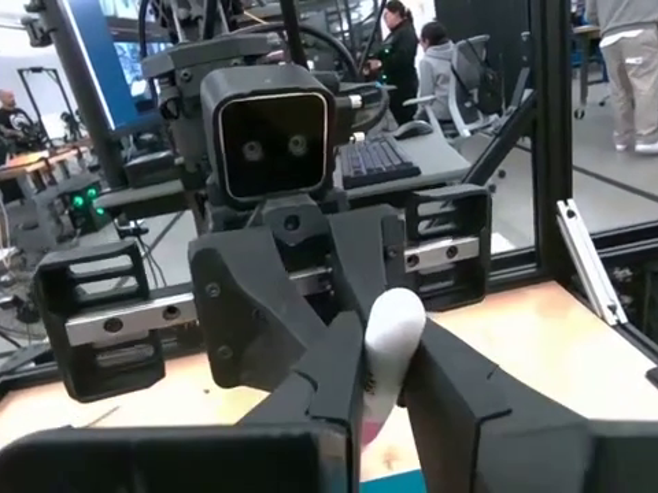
Input: Range to the spot at (15, 181)? Use a full sentence.
Output: In camera coordinates, the spot at (15, 181) has a depth of 413.1 cm.
Input: What's the z-distance of the spot at (32, 245) from the camera? Use a full sentence.
Output: The distance from the camera to the spot at (32, 245) is 398.9 cm.
Input: Which one's further back, the spot at (113, 126) or the spot at (437, 348)? Use a full sentence.
Output: Of the spot at (113, 126) and the spot at (437, 348), the more distant from the viewpoint is the spot at (113, 126).
Input: What depth does the camera see the spot at (647, 26) at? Use a full sentence.
Output: Looking through the camera, the spot at (647, 26) is about 318.6 cm away.
Input: Looking at this photo, what's the depth of the spot at (392, 255)? Use a full sentence.
Output: In this image, the depth of the spot at (392, 255) is roughly 17.4 cm.
Input: For this image, is the spot at (288, 334) less than 20 cm away from the camera?
Output: yes
